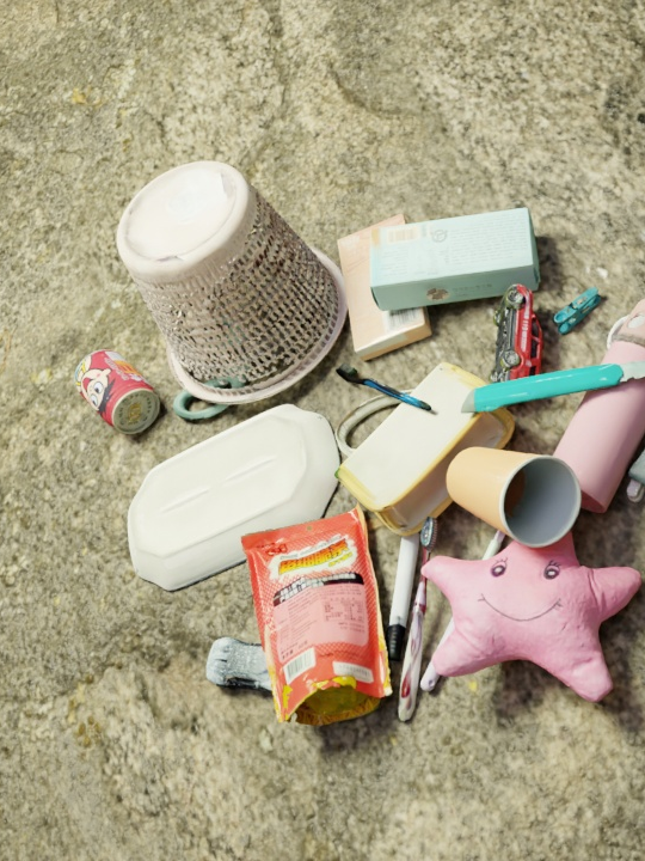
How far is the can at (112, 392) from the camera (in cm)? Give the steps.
Endpoints: (85, 356), (148, 427)
Actual size ≈ 11.1 cm
Apparent size = √((148 - 85)² + (427 - 356)²) = 95 px
Focal length ≈ 1100 px
Depth = focal length × actual size / apparent size = 1100 × 11.1 / 95 = 128.5 cm
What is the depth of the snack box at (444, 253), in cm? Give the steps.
Endpoints: (369, 269), (536, 246)
Actual size ≈ 17.5 cm
Apparent size = √((536 - 369)² + (269 - 246)²) = 169 px
Depth = focal length × actual size / apparent size = 1100 × 17.5 / 169 = 113.9 cm
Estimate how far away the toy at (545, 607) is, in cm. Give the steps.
Endpoints: (422, 573), (641, 574)
Actual size ≈ 19.0 cm
Apparent size = √((641 - 422)² + (574 - 573)²) = 219 px
Depth = focal length × actual size / apparent size = 1100 × 19.0 / 219 = 95.4 cm
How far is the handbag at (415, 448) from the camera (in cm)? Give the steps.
Endpoints: (485, 382), (363, 508)
Actual size ≈ 17.4 cm
Apparent size = √((485 - 363)² + (508 - 382)²) = 175 px
Depth = focal length × actual size / apparent size = 1100 × 17.4 / 175 = 109.4 cm
